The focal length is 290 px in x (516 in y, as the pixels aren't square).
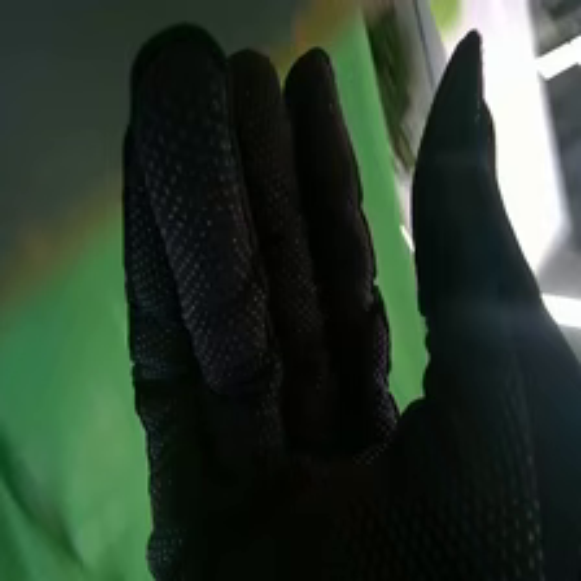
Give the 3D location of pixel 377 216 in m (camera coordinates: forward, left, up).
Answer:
(1.422, -0.408, 0.196)

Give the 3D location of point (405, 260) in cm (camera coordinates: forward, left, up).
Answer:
(148.0, -56.9, 7.9)

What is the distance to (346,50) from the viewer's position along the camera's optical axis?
1.346 m

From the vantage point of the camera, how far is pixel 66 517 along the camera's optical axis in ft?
3.548

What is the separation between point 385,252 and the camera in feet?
4.712

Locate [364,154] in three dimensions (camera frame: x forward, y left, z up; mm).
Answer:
(1395, -338, 360)

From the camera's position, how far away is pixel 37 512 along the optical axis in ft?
3.464

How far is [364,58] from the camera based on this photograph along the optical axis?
54.41 inches

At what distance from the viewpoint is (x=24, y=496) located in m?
1.041

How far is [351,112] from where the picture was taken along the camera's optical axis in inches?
53.83

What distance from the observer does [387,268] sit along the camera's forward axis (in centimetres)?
144.0

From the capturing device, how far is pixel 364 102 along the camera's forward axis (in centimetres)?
138.9
